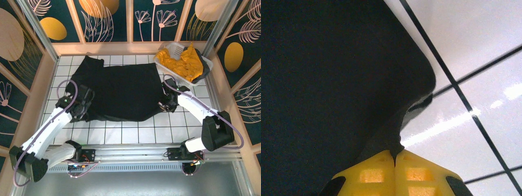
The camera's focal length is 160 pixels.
- lens-to-spot at pixel (320, 59) distance (cm): 14.1
- depth at the shirt @ (322, 81) (cm): 14.7
- farthest of the spot at pixel (287, 43) and the spot at pixel (396, 172): spot at pixel (287, 43)
- range to the spot at pixel (445, 94) (cm): 13.8
